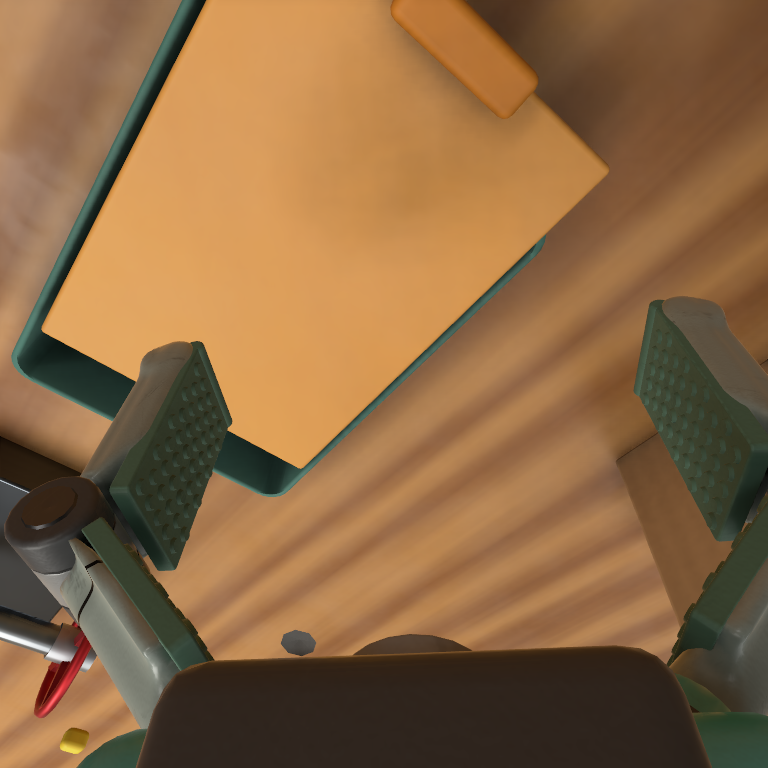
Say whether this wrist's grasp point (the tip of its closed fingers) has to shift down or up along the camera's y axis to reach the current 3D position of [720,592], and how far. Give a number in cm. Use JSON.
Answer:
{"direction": "down", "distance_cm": 3.0}

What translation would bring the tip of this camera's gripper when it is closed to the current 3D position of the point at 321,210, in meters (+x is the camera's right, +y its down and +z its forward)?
(-0.029, -0.051, 0.053)

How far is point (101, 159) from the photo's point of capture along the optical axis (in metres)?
0.22

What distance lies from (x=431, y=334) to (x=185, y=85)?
11.1 cm

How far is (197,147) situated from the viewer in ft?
0.58

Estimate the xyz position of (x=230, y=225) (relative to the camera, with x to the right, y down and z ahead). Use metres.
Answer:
(-0.050, -0.052, 0.193)

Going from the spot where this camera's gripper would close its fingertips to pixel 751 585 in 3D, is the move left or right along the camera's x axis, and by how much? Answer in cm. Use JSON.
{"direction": "right", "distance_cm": 3.6}

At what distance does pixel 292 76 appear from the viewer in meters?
0.17

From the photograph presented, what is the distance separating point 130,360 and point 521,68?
17.0 centimetres

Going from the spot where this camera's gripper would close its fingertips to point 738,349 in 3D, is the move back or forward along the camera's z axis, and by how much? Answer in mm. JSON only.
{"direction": "back", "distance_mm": 28}

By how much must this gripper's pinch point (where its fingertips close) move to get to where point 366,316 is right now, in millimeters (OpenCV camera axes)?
(-15, -19, 77)

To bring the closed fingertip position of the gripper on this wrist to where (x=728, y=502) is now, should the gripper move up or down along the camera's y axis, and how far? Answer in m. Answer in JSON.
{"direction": "down", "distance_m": 0.025}

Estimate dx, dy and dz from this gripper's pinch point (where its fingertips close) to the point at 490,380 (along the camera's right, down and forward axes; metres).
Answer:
(0.042, 0.003, 0.144)

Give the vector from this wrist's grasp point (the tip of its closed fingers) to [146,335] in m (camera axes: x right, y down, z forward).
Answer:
(-0.098, -0.013, 0.085)

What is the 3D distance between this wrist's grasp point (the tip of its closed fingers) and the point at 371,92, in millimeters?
84

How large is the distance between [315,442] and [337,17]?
0.515 feet

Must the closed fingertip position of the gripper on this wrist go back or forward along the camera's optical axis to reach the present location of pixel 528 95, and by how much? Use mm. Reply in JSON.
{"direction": "forward", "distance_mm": 20}

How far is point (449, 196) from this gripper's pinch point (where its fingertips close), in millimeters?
73

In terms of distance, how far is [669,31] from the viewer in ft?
0.62

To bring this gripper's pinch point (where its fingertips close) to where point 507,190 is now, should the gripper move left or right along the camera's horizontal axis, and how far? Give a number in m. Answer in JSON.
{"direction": "right", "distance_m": 0.029}
